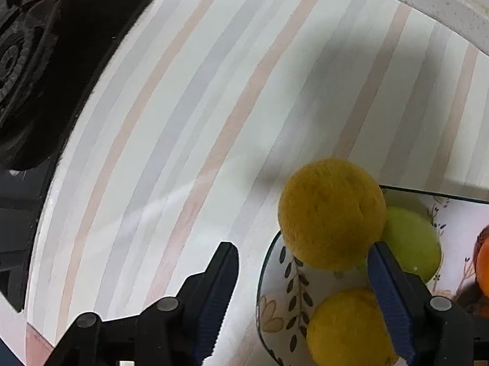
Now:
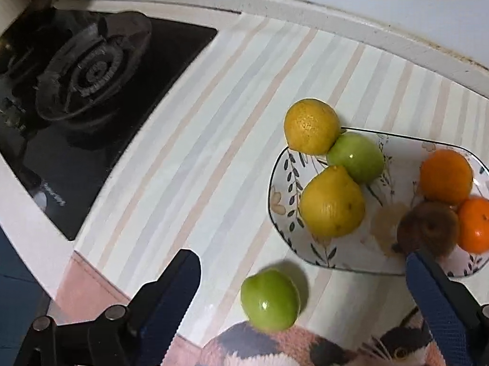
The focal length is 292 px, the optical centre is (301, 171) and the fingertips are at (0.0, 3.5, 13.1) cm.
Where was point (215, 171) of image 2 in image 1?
[174, 232]
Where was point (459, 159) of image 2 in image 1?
out of view
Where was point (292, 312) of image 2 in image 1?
out of view
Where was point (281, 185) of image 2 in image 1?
[276, 288]
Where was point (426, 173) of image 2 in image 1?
out of view
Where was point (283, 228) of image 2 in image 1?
[282, 353]
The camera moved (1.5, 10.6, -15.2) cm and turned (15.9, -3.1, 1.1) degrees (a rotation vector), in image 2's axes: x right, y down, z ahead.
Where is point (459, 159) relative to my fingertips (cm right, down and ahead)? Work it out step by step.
Same point in image 1: out of view, so can't triangulate
Depth ≈ 27.8 cm
Right of the camera ≈ 16.9 cm
Down from the camera ≈ -1.3 cm
From the fingertips = (right, down, depth) - fingertips = (16.9, -1.3, 27.8) - (0.0, 3.5, 13.1) = (16.9, -4.8, 14.7) cm
Would closing now pinch that exact spot? no
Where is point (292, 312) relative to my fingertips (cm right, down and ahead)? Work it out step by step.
Same point in image 1: out of view, so can't triangulate
Depth ≈ 23.7 cm
Right of the camera ≈ -0.8 cm
Down from the camera ≈ 12.5 cm
From the fingertips = (right, down, depth) - fingertips = (-0.8, 12.5, 23.7) - (0.0, 3.5, 13.1) = (-0.8, 9.0, 10.6) cm
Would closing now pinch that exact spot? no
